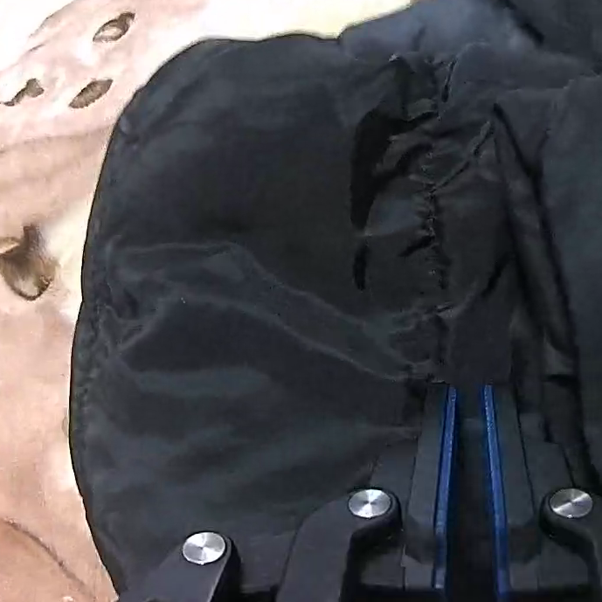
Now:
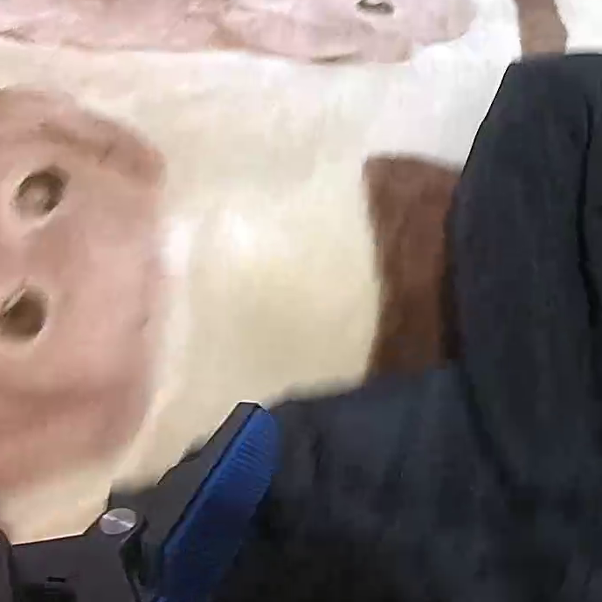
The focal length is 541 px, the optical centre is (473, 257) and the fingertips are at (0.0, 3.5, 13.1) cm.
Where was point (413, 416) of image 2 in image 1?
[436, 15]
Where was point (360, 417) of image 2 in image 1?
[383, 21]
